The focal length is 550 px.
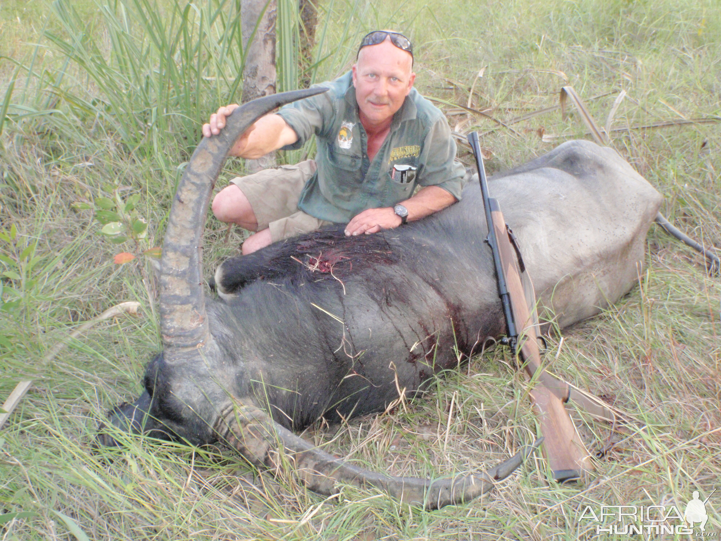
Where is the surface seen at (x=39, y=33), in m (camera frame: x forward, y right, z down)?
(4.38, -2.55, -1.88)

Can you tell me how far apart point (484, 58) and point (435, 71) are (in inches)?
20.3

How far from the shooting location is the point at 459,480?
1.70 m

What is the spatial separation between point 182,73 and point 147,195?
0.76 meters

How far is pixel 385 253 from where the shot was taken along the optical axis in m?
2.52

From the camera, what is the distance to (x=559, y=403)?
2186 mm

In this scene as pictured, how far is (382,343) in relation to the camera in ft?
7.36

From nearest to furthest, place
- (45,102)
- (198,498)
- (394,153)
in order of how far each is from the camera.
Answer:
(198,498), (394,153), (45,102)

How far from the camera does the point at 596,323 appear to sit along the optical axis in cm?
291

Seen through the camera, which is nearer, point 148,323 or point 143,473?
point 143,473

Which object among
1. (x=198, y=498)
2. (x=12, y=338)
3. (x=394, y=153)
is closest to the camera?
(x=198, y=498)

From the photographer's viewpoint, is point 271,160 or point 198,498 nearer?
point 198,498

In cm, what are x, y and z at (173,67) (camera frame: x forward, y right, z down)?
(315, -107, -116)

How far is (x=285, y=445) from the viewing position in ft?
5.78

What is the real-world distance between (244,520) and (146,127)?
2.45 metres

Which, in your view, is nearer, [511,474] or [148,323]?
[511,474]

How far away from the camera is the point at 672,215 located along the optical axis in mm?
3574

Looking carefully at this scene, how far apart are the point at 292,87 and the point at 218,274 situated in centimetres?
137

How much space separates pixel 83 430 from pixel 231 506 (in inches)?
25.9

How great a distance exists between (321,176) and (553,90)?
2.72m

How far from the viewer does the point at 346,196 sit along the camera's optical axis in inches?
113

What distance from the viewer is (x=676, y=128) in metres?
3.96

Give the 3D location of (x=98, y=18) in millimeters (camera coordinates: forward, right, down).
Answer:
(4785, -2279, -2188)
